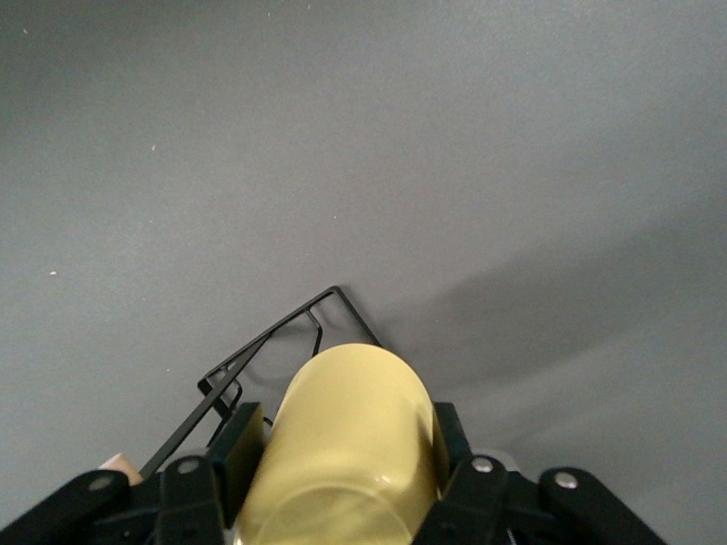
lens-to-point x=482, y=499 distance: 9.7 centimetres.
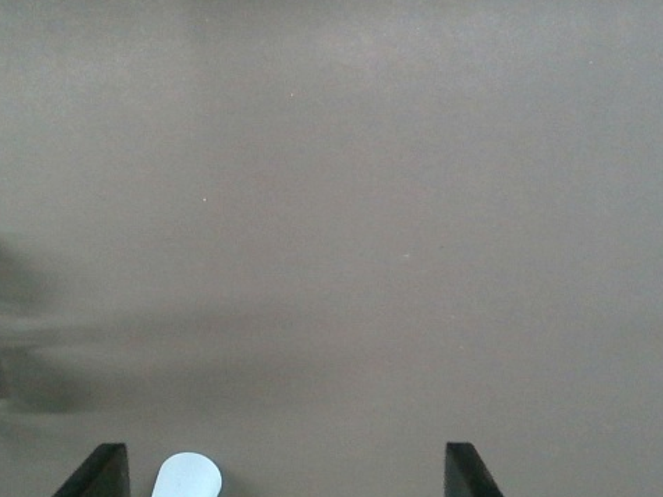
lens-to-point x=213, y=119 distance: 54.4 centimetres.
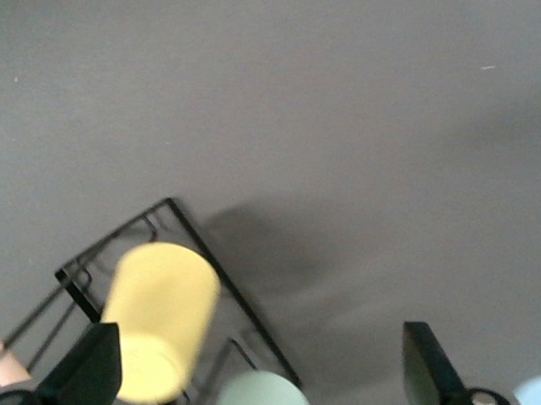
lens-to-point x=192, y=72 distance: 38.5 centimetres.
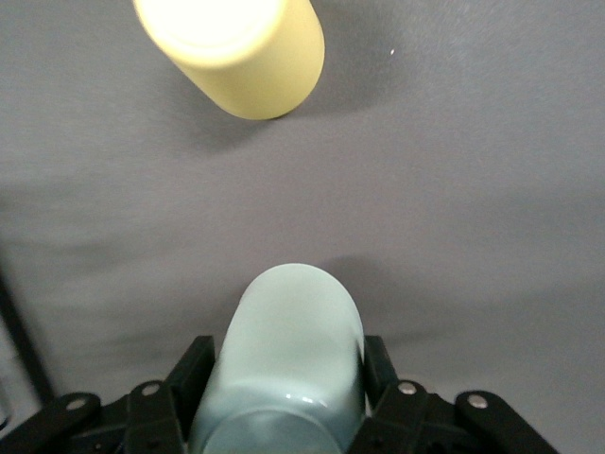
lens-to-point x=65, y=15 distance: 20.9 centimetres.
